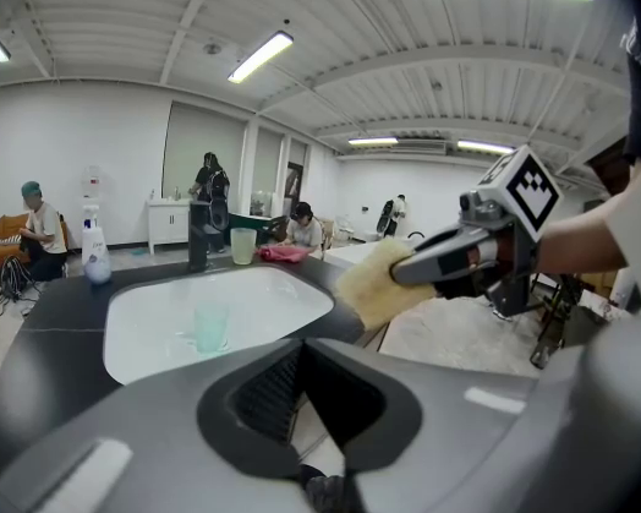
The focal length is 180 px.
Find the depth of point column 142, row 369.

0.15 m

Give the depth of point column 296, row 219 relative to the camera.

2.07 m

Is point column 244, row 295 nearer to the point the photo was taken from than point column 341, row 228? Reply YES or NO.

YES

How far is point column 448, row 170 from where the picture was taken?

3.66 m

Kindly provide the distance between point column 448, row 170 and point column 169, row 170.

5.72 m

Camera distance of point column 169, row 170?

2.36 m

